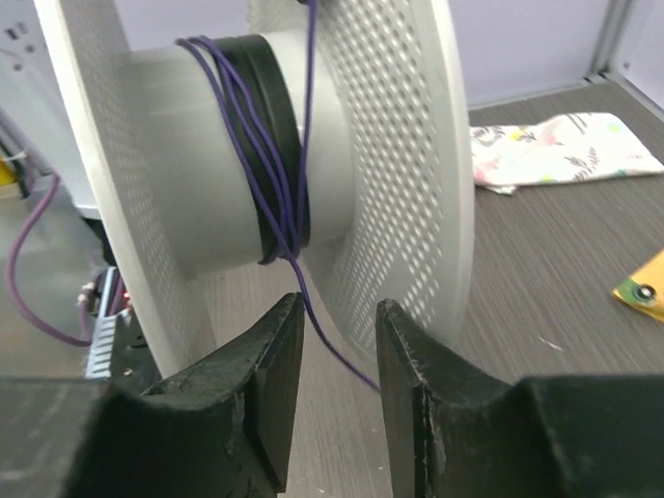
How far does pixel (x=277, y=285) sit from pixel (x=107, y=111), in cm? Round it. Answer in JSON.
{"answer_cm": 46}
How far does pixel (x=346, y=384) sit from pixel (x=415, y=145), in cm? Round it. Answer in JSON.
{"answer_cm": 39}
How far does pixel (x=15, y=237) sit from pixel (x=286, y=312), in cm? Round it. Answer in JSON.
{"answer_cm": 74}
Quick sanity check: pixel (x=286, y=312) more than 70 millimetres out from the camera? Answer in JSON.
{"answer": true}
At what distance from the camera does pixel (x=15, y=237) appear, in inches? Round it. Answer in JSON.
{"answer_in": 27}
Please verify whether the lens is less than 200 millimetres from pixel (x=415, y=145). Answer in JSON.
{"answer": true}
